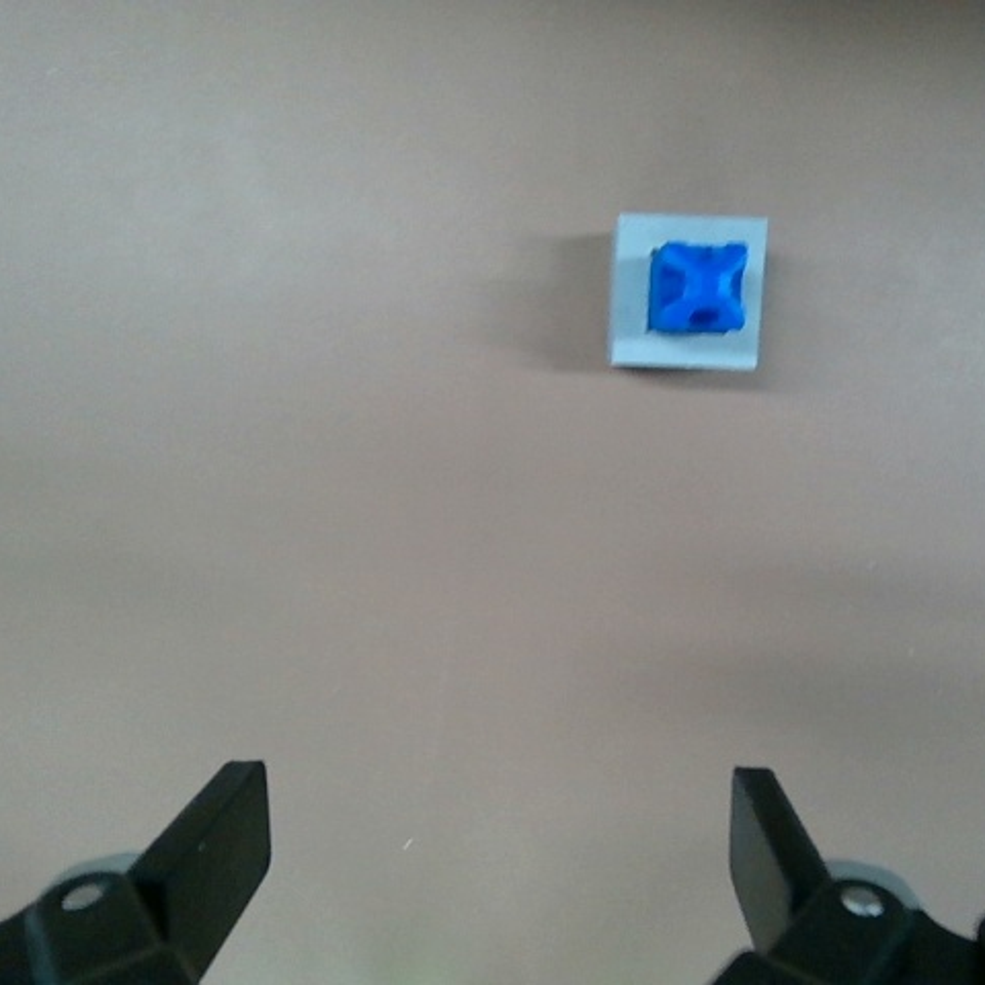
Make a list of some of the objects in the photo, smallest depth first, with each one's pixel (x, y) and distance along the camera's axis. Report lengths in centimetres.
- blue plastic cube: [694, 288]; 46.8 cm
- light blue square block: [637, 237]; 48.6 cm

